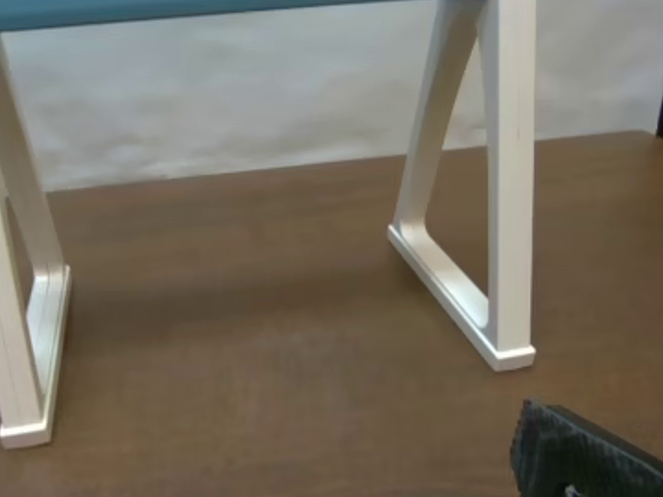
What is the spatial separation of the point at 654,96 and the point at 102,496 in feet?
2.42

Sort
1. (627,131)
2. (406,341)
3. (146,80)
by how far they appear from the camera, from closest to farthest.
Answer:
(406,341)
(146,80)
(627,131)

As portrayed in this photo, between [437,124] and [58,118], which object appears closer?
[437,124]

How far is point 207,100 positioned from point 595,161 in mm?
411

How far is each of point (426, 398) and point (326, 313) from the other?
97 millimetres

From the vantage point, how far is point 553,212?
570mm

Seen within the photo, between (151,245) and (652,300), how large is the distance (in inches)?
14.97

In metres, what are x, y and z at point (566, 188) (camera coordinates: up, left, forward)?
(0.058, -0.222, 0.616)

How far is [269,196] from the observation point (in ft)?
1.94

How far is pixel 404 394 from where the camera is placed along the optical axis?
1.206 ft

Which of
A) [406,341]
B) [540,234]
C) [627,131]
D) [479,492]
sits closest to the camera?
[479,492]

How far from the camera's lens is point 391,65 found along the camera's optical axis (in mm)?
643

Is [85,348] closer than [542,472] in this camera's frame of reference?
No

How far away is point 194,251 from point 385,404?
219 millimetres

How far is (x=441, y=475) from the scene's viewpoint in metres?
0.32

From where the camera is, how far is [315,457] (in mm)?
324

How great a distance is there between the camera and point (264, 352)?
1.292ft

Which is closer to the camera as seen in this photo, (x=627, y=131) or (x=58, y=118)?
(x=58, y=118)

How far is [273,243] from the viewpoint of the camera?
0.51 metres

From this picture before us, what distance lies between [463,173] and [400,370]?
1.044ft

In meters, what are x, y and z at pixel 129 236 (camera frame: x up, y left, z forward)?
(0.010, 0.179, 0.516)

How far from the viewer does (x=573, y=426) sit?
9.2 centimetres

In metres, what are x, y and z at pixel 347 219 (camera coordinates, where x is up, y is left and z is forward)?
(0.026, -0.012, 0.554)
